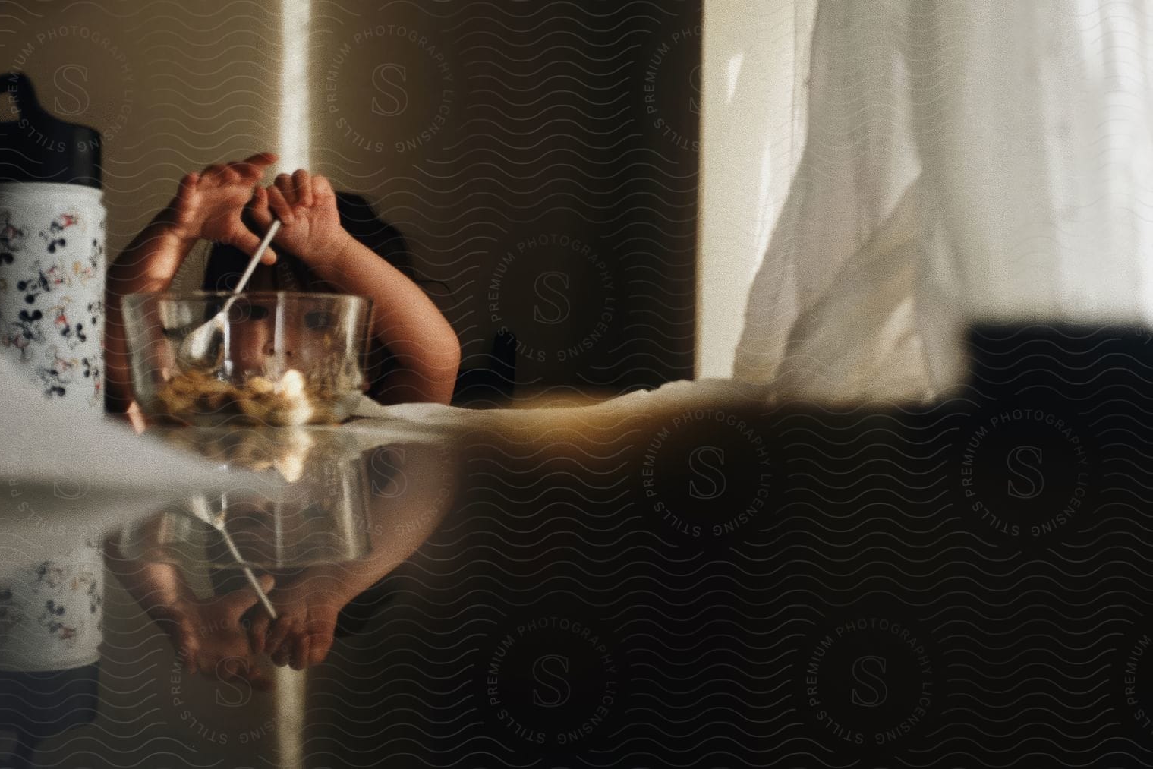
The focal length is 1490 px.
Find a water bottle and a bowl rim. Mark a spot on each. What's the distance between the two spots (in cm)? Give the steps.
Water bottle: pixel (42, 242), depth ≈ 86.9 cm
Bowl rim: pixel (247, 294), depth ≈ 86.8 cm
Difference across the image ≈ 12.3 cm
Depth difference = 86.9 - 86.8 = 0.1 cm
Distance = √(difference across the image² + depth difference²) = √(12.3² + 0.1²) = 12.3 cm
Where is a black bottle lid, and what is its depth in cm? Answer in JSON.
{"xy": [32, 138], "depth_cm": 86.9}
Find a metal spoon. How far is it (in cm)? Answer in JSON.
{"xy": [217, 326], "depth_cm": 86.7}
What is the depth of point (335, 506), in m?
0.864
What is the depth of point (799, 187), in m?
0.882
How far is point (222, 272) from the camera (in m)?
0.866
